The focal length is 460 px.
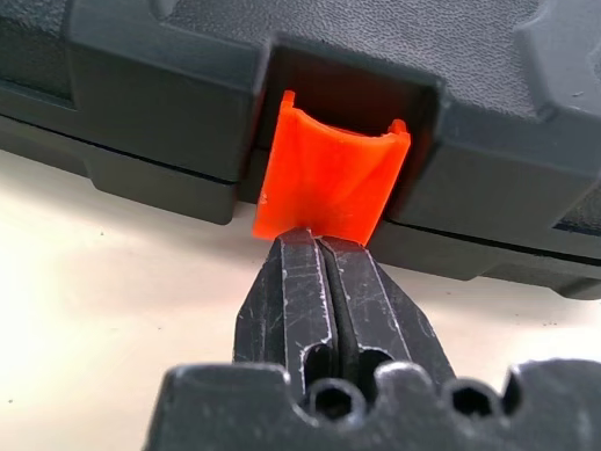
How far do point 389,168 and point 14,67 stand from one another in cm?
7.8

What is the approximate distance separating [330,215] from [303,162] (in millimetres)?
13

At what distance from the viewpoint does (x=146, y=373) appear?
109 mm

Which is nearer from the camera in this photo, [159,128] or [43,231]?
[159,128]

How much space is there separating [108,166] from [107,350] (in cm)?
4.6

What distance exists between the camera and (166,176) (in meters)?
0.111

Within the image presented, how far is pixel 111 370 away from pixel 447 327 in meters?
0.090

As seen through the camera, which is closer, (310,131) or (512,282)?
(310,131)

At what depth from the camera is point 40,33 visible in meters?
0.081

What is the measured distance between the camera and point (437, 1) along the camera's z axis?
0.098 metres

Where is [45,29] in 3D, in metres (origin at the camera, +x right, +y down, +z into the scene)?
(-0.046, -0.035, 0.080)

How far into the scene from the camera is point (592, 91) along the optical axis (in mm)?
93

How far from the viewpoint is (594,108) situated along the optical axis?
90 mm

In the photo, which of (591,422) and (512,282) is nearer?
(591,422)

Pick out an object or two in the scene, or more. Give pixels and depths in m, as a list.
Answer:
- orange latch (332, 183): 0.089 m

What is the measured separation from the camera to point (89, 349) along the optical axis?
109 millimetres

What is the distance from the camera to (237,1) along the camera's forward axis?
8.6 centimetres

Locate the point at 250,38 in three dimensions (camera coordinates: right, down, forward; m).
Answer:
(-0.009, -0.033, 0.082)
